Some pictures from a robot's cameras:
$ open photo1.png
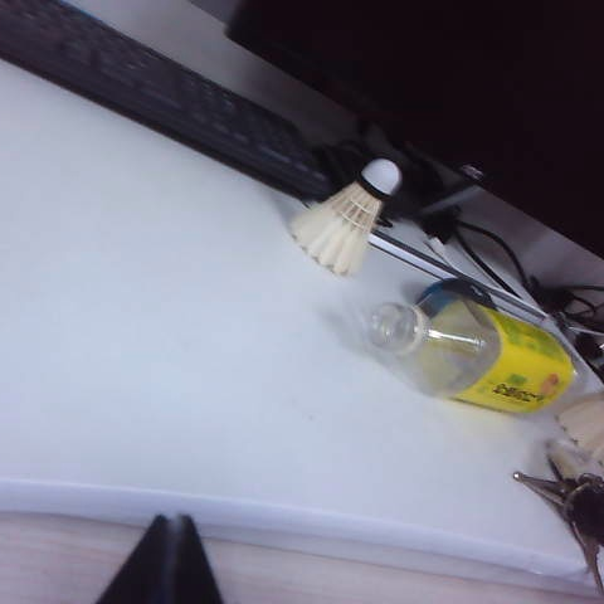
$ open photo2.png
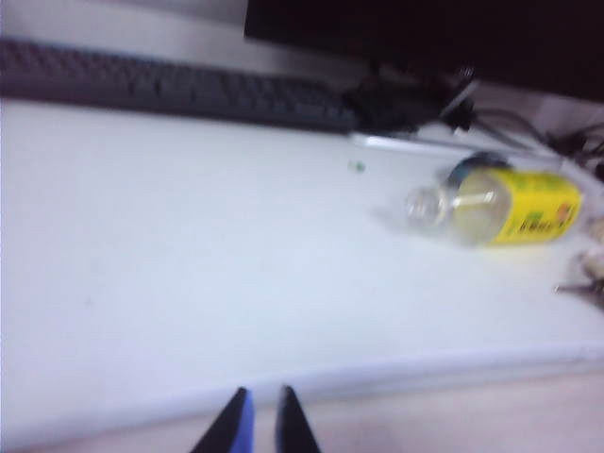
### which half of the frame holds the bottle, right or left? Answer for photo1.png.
right

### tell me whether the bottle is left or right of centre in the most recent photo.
right

